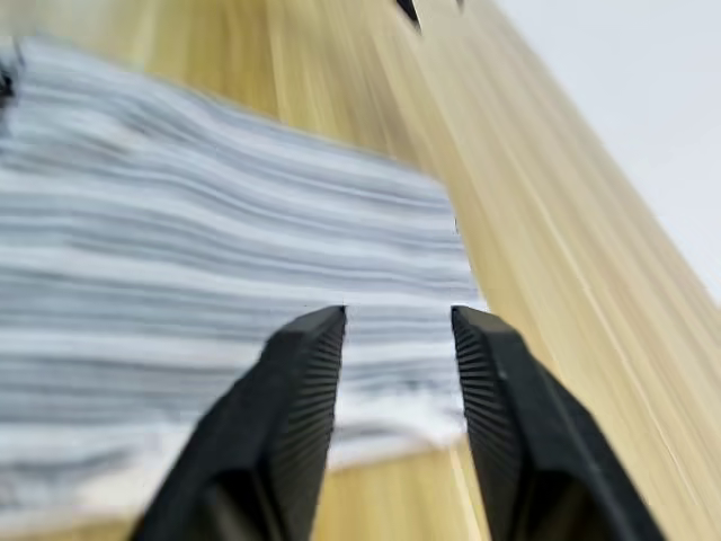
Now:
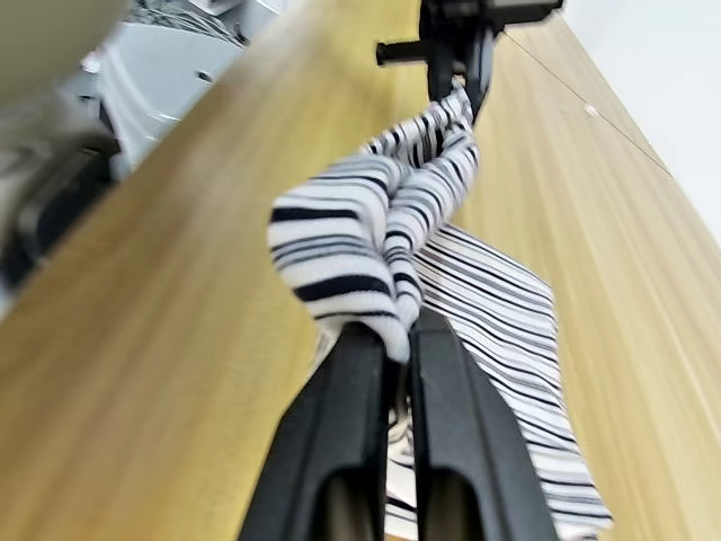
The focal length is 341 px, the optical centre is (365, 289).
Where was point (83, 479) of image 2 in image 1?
out of view
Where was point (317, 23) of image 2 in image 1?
out of view
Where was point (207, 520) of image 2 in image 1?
out of view
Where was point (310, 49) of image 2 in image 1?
out of view
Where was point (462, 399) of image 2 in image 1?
on the gripper
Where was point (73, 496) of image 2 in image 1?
out of view
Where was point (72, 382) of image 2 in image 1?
out of view
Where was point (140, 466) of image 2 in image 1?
out of view
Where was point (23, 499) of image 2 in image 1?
out of view
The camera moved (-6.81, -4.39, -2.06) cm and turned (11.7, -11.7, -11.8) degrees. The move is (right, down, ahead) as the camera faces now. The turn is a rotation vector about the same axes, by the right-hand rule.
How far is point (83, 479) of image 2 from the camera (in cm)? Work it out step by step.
Match in image 1: out of view, so can't triangulate
Depth by eye ≈ 12.3 cm
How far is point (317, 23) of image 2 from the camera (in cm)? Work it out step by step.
Match in image 1: out of view, so can't triangulate
Depth by eye ≈ 40.4 cm
